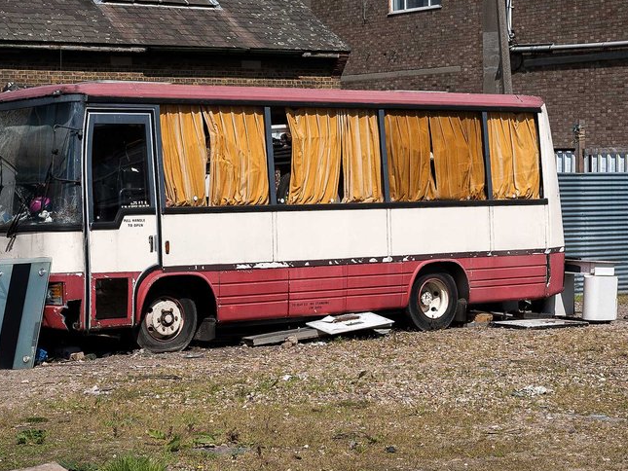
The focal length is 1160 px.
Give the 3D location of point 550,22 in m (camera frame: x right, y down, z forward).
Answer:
(5.50, -4.95, 26.88)

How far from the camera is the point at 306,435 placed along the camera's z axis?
855 cm

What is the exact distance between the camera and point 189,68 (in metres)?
24.4

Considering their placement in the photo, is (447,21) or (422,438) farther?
(447,21)

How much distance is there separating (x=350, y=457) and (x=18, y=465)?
2.18 metres

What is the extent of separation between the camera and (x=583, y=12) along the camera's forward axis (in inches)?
1032

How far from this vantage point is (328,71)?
26.5 m

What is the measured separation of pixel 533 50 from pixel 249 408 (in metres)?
19.3

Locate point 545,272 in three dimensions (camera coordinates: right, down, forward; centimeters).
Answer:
(323, 52, 1622)

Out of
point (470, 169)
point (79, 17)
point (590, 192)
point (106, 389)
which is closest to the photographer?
point (106, 389)

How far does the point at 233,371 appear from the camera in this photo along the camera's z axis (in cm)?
1170

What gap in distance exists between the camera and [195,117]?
44.4 feet

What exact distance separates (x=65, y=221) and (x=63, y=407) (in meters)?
3.36

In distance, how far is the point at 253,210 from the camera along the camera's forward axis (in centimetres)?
1376

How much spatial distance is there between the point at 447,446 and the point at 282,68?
18.5 m

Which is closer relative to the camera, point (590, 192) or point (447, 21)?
point (590, 192)

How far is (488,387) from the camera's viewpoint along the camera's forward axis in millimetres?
10504

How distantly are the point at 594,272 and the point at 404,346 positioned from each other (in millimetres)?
3498

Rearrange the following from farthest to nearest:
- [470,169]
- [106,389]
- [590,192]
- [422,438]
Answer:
[590,192] → [470,169] → [106,389] → [422,438]

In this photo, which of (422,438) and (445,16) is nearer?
(422,438)

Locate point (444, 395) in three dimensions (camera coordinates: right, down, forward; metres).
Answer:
(1.14, 1.39, 10.15)

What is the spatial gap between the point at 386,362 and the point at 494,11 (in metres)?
17.4

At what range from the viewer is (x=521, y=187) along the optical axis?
16.2 metres
